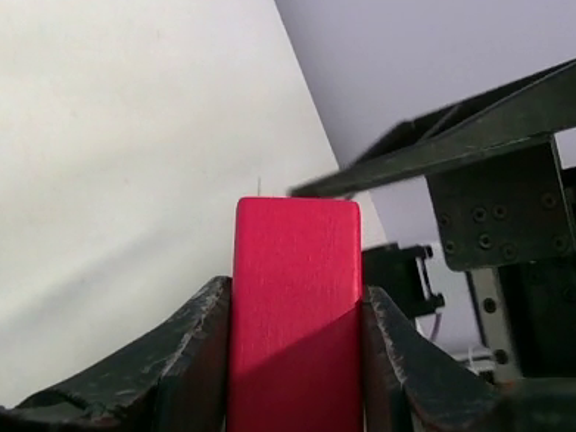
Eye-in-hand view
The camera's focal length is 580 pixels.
Checking pixel (68, 305) against pixel (433, 298), the one with less depth is pixel (68, 305).
Measured in 3D, the distance from pixel (108, 239) to pixel (68, 305) is 62 mm.
The straight-line distance between pixel (433, 298) and pixel (371, 170) is 393 mm.
From the lens, pixel (108, 239) is about 428 mm away.
